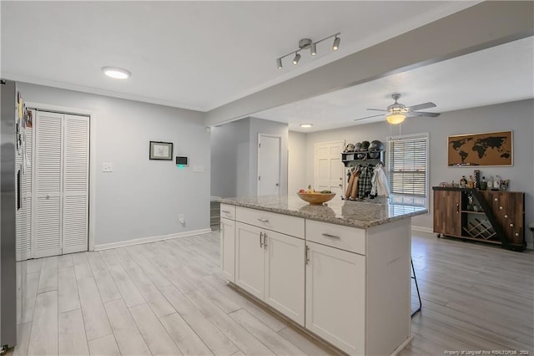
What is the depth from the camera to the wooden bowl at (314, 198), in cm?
231.8
